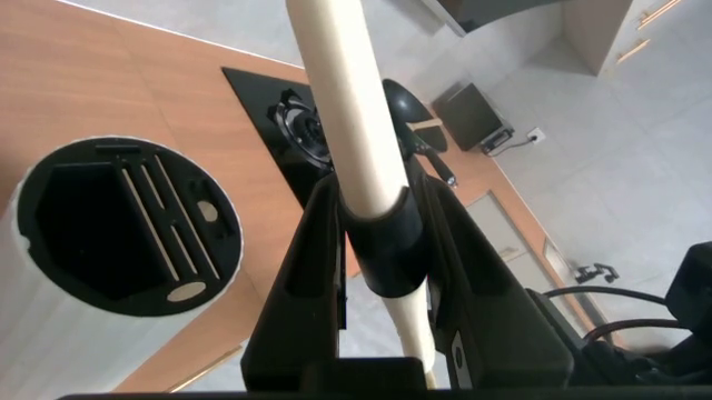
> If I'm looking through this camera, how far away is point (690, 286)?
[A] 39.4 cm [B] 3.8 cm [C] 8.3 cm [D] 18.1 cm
[D]
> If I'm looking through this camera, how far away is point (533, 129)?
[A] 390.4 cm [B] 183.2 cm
[B]
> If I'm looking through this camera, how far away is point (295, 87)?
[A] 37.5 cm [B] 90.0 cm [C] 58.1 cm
[B]
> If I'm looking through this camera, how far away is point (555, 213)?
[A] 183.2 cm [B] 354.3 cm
[A]
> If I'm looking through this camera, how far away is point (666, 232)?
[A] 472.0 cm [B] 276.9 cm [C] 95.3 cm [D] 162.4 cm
[D]
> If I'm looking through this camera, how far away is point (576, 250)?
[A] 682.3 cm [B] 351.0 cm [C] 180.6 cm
[C]
